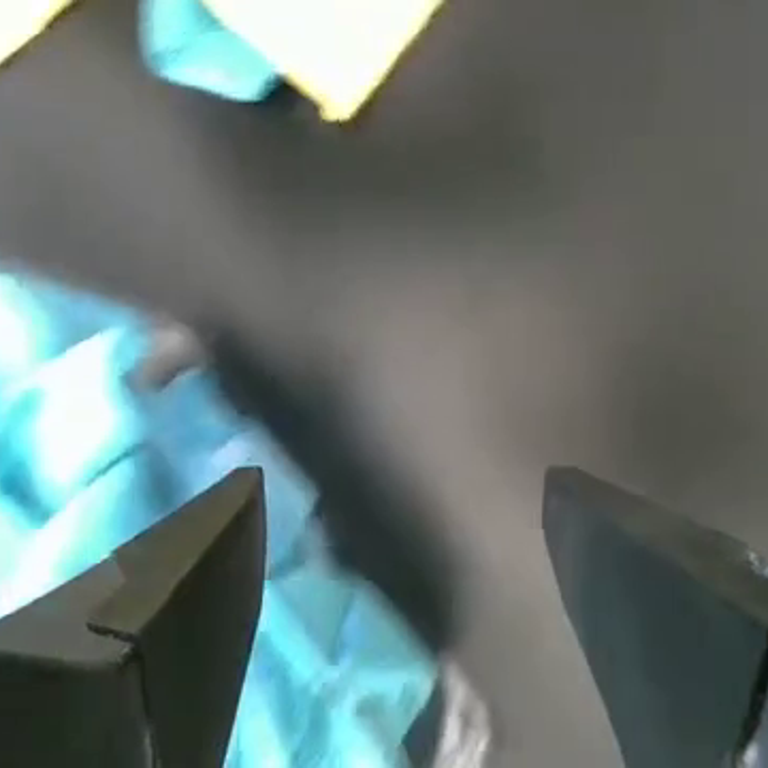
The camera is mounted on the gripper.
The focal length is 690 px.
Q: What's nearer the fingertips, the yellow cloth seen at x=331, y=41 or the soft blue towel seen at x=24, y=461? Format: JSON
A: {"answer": "soft blue towel"}
